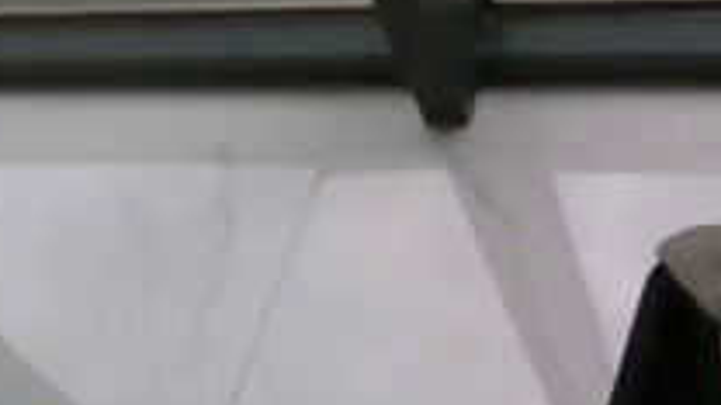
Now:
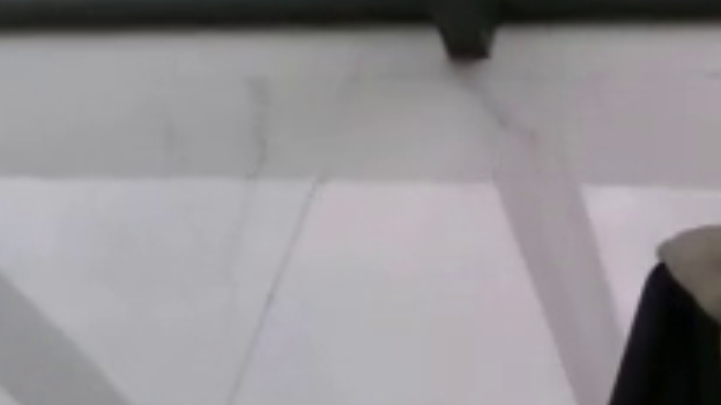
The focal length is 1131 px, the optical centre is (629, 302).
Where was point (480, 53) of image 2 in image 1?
[459, 120]
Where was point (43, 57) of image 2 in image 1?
[4, 114]
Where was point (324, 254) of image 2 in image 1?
[292, 342]
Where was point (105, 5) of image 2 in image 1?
[68, 60]
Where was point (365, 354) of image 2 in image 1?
out of view
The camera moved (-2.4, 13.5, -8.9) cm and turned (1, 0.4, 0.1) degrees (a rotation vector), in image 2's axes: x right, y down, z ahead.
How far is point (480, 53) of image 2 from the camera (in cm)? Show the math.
Same point in image 1: (459, 120)
Lens distortion: small
With the camera's turn undone = (459, 120) rotated by (-1, -0.4, -0.1) degrees = (451, 140)
Shift in y = 140 − 53 = 87 px
Pixels from centre = 140 − 302 = -162 px
Depth = (focal length × move down − pixels from centre × move ahead) ÷ shift = (1131 × 13.5 − (-162) × (-8.9)) ÷ 87 = (15268.5 − 1441.8) ÷ 87 = 13826.7 ÷ 87 = 158.9 cm
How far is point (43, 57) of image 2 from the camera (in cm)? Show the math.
Same point in image 1: (4, 114)
Lens distortion: small
With the camera's turn undone = (4, 114) rotated by (-1, -0.4, -0.1) degrees = (-5, 135)
Shift in y = 135 − 57 = 78 px
Pixels from centre = 135 − 302 = -167 px
Depth = (focal length × move down − pixels from centre × move ahead) ÷ shift = (1131 × 13.5 − (-167) × (-8.9)) ÷ 78 = (15268.5 − 1486.3) ÷ 78 = 13782.2 ÷ 78 = 176.7 cm
